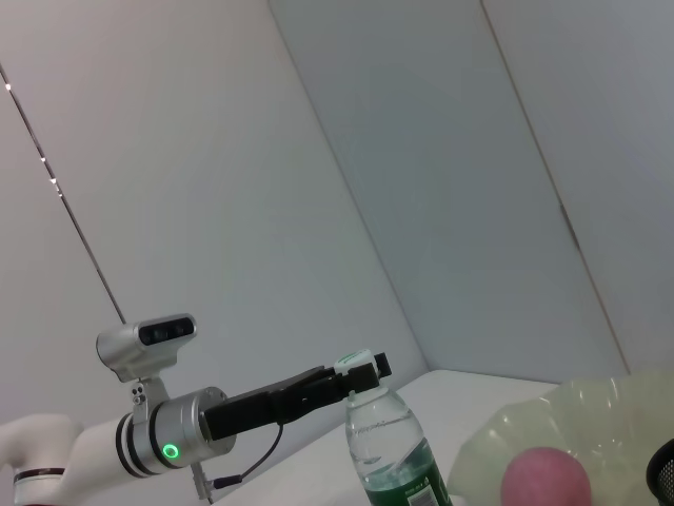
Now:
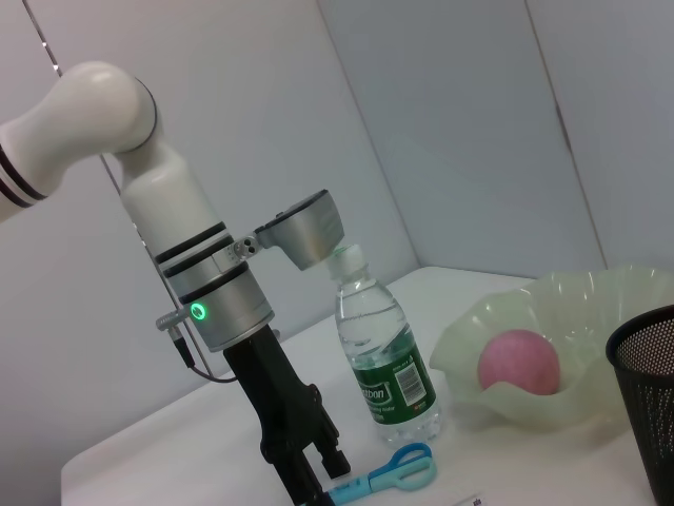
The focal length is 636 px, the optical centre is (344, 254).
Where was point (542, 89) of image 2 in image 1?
[545, 189]
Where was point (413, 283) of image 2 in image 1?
[422, 388]
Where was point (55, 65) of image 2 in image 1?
[53, 180]
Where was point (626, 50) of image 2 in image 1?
[629, 149]
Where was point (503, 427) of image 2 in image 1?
out of view
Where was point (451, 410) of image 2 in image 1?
out of view
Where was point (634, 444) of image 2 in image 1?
out of view
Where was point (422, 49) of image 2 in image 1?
[420, 153]
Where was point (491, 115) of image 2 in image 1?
[493, 215]
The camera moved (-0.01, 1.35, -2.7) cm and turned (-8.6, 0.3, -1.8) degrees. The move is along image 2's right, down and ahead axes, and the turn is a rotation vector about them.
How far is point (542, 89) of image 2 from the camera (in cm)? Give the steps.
Same point in image 1: (545, 189)
Lens distortion: small
Corrected for the turn = (545, 189) rotated by (8.6, -0.3, 1.8) degrees = (550, 97)
Disparity in x = 550 - 542 = 8 px, too small to triangulate
Depth ≈ 64.3 cm
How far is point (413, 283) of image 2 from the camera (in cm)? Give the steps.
Same point in image 1: (422, 388)
Lens distortion: small
Corrected for the turn = (422, 388) rotated by (8.6, -0.3, 1.8) degrees = (414, 293)
Disparity in y = 293 - 283 = 10 px
Pixels from centre = 293 - 254 = 39 px
Depth = (focal length · move down - pixels from centre · move ahead) / disparity = (636 · 1.35 - 39 · (-2.7)) / 10 = (858.6 - (-105.3)) / 10 = 963.9 / 10 = 96.4 cm
